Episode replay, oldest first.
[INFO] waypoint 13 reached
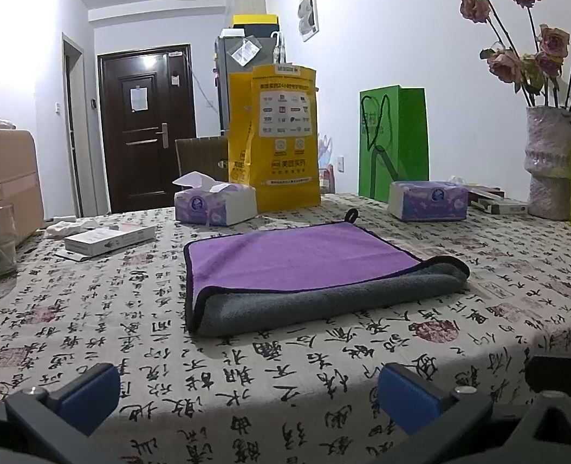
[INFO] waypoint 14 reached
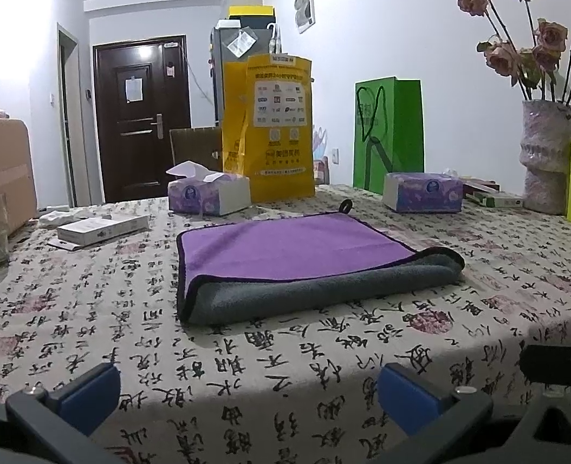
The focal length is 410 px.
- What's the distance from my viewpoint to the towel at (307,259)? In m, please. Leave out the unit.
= 0.484
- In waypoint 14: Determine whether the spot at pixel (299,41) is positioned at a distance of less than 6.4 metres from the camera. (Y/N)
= Y
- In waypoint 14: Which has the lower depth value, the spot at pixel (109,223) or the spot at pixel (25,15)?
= spot at pixel (109,223)
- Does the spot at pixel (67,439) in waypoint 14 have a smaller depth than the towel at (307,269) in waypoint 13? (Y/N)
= Y
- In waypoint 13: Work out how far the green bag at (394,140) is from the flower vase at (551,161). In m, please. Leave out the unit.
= 0.361
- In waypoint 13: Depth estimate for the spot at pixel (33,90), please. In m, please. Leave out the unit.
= 2.513
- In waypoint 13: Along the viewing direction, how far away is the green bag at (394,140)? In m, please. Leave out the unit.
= 0.879
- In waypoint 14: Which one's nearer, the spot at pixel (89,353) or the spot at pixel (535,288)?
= spot at pixel (89,353)
